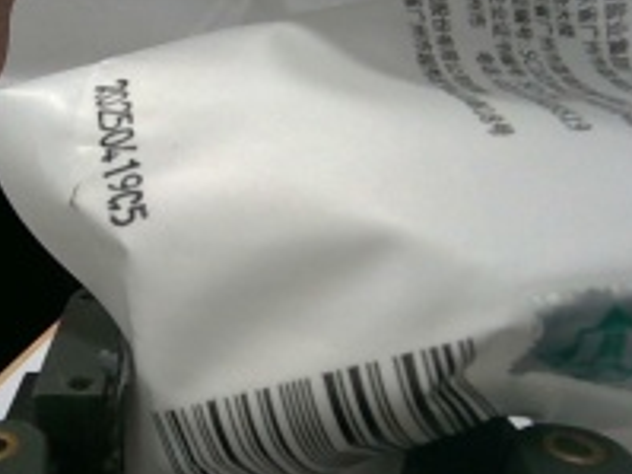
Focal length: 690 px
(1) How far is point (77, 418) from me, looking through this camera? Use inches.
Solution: The depth is 2.8 inches.
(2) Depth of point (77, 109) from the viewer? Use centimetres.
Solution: Around 8.1 centimetres.
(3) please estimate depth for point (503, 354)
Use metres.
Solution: It's roughly 0.073 metres from the lens.
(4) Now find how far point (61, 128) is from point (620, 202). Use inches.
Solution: Straight line: 2.4 inches.
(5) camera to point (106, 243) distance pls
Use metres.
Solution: Roughly 0.077 metres.
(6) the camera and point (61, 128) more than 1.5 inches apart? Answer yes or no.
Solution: yes
